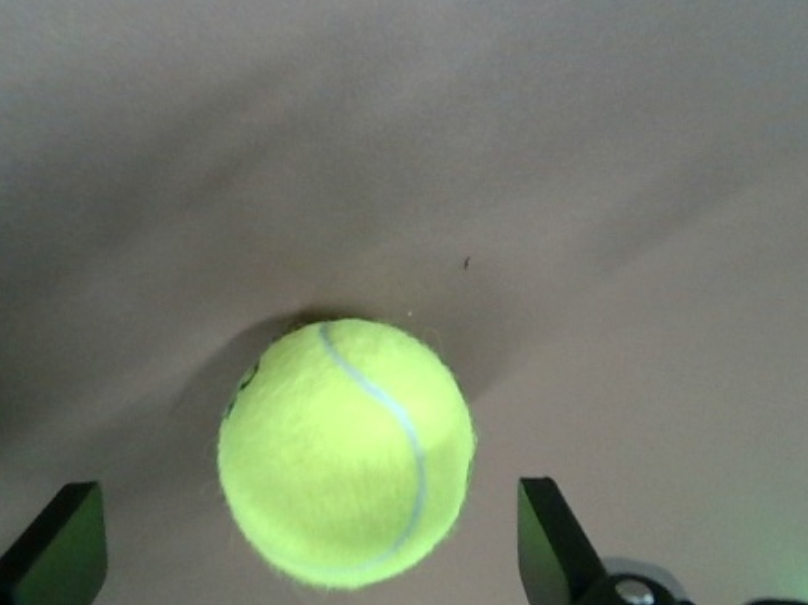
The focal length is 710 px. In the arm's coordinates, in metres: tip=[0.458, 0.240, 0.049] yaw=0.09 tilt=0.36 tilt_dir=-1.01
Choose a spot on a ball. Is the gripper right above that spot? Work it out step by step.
Ball: pixel (347, 435)
Spot straight below the gripper: (312, 493)
Error right in the picture ~ 0.009 m
Error up in the picture ~ 0.012 m
Picture right, in the arm's axes = (cos(yaw), sin(yaw)) = (cos(0.09), sin(0.09)) = (0.996, 0.090)
Picture up, in the arm's axes = (-sin(yaw), cos(yaw)) = (-0.090, 0.996)
Move = error right * picture right + error up * picture up = 0.009 * (0.996, 0.090) + 0.012 * (-0.090, 0.996) = (0.008, 0.013) m
Goal = tip + move = (0.458, 0.240) + (0.008, 0.013) = (0.466, 0.253) m
Length of the move = sqrt(0.008**2 + 0.013**2) = 0.015 m
Lined up (within 0.02 m)? 0.015 < 0.02, so yes
